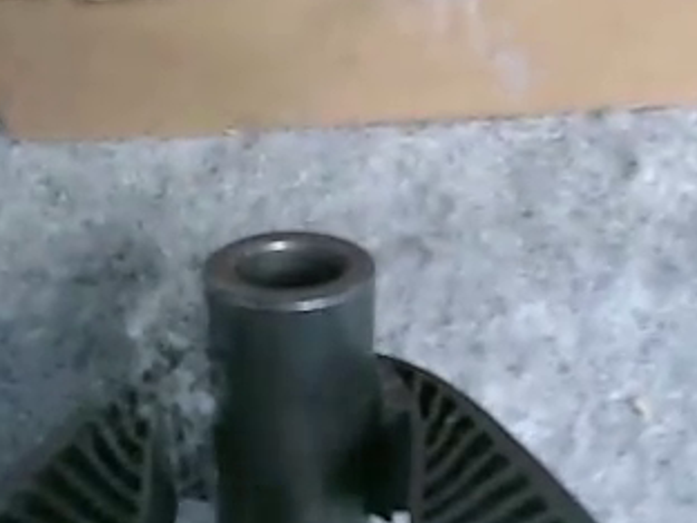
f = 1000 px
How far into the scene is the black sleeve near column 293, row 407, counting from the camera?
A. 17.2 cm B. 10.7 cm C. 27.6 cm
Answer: B
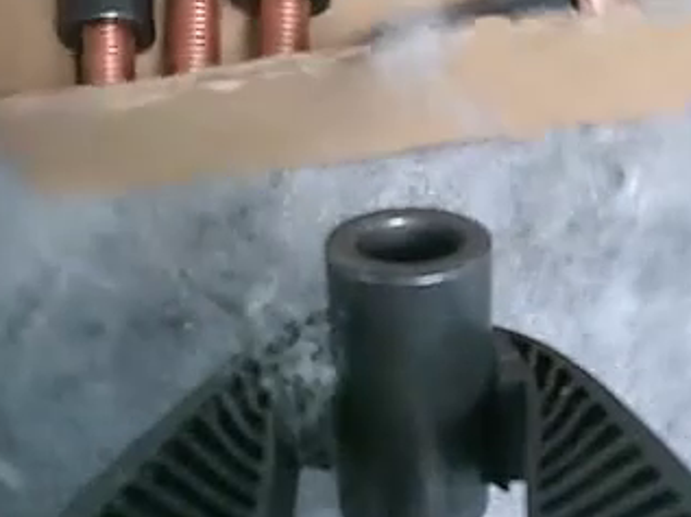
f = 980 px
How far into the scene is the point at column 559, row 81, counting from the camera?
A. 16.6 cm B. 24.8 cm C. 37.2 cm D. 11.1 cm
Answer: A
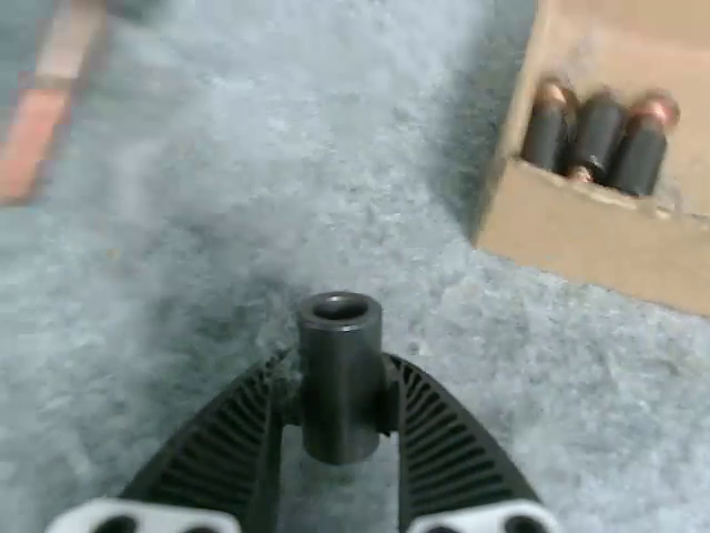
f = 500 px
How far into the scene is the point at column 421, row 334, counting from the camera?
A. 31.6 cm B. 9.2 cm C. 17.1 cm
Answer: C
